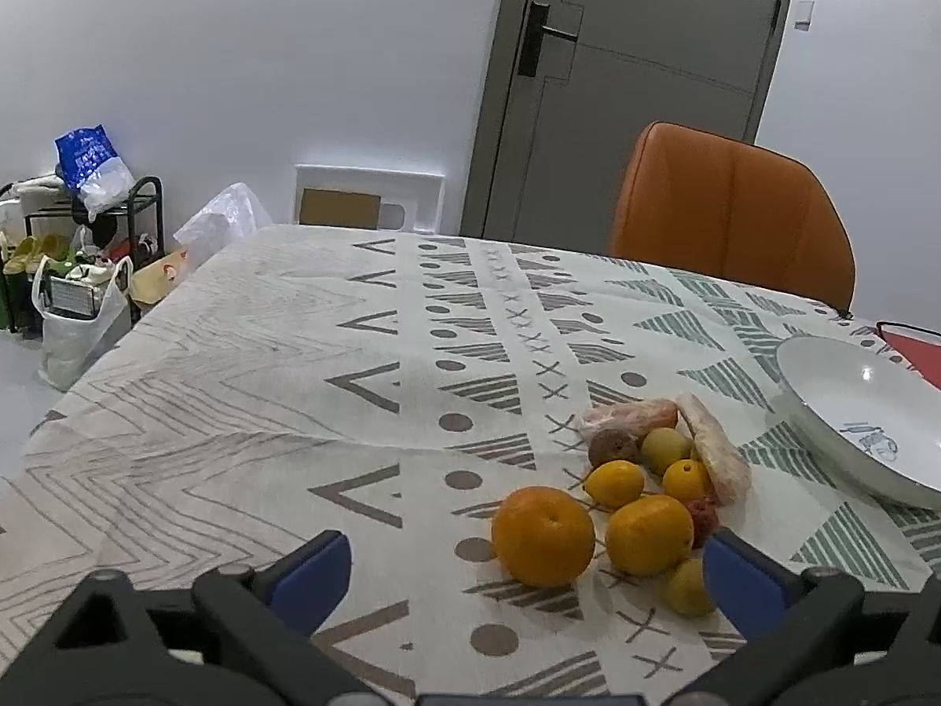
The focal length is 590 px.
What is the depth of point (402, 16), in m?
1.367
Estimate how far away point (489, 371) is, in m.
0.353
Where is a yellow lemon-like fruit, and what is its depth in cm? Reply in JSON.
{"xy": [650, 532], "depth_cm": 23.1}
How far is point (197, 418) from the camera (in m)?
0.271
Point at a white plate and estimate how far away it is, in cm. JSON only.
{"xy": [890, 429], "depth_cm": 40.3}
